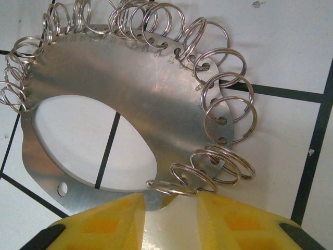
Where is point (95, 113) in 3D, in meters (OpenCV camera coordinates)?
(-0.045, -0.009, 0.132)

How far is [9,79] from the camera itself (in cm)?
18.0

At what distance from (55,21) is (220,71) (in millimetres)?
144

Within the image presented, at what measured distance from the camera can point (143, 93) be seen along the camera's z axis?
11.9cm

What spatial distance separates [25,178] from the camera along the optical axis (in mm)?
152

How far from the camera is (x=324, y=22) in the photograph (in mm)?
86

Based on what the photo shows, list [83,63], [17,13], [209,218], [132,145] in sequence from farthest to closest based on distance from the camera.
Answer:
[17,13]
[83,63]
[132,145]
[209,218]

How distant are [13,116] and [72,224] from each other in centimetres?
15.0

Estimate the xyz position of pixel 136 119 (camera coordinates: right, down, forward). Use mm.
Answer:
(-17, -4, 118)

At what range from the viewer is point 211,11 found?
10.9 centimetres

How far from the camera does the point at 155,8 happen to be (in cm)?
12.2

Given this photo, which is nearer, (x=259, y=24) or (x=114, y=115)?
(x=259, y=24)

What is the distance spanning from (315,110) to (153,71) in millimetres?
81

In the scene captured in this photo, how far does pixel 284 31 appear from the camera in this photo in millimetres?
92

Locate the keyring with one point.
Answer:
[130, 88]

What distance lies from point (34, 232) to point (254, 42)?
7.08 inches

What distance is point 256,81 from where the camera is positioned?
0.094 m
